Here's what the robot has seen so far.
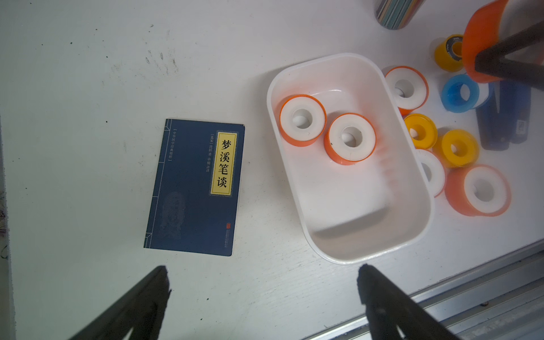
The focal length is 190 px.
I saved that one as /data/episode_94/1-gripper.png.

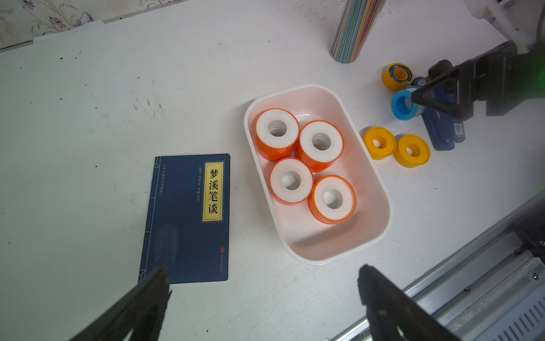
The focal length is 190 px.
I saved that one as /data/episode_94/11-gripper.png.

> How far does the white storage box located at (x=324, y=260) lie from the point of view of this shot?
232mm.
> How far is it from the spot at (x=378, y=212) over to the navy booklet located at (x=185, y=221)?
289mm.
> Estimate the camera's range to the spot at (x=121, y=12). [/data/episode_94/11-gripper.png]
462mm.
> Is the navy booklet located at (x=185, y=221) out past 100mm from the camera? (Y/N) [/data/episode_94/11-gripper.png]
Y.
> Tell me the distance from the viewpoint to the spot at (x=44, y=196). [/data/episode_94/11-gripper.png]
308mm.
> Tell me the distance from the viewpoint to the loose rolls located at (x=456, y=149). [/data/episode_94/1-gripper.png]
307mm.
